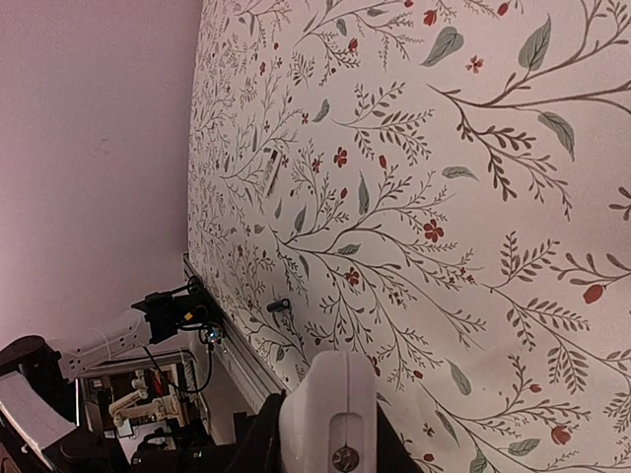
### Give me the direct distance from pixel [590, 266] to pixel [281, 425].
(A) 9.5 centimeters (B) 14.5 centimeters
B

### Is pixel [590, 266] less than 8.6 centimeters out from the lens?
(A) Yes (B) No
B

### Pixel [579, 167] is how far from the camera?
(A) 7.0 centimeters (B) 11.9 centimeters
B

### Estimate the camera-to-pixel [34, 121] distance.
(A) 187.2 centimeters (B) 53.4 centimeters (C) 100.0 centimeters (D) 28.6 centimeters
B

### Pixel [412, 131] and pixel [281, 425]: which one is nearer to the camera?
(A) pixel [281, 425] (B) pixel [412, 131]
A

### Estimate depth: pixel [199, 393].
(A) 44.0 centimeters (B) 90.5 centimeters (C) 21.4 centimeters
B

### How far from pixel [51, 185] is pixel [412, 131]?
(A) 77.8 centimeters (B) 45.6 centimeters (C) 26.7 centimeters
A

